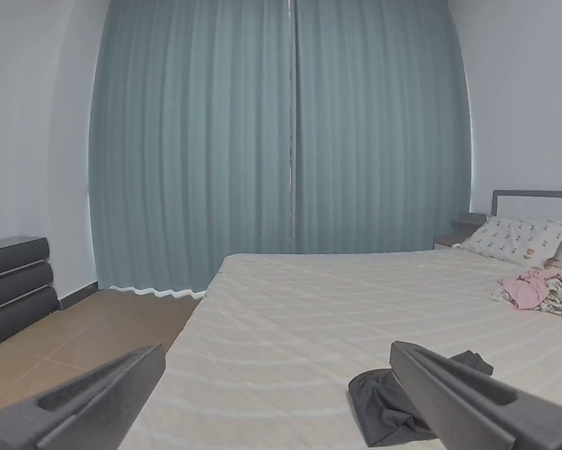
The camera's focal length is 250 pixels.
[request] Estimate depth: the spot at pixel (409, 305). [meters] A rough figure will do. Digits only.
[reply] 0.8
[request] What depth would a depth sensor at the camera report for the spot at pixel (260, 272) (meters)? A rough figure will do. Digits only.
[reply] 1.2
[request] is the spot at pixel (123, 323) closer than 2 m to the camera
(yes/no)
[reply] Yes
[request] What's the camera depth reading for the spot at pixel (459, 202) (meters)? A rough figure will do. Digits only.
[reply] 1.9
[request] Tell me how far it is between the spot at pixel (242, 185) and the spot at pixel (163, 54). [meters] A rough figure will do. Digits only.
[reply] 1.3
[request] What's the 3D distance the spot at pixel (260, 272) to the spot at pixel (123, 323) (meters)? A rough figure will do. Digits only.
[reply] 1.0
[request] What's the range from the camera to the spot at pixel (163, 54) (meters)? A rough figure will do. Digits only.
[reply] 1.6
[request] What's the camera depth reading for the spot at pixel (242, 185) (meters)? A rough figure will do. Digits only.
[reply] 1.8
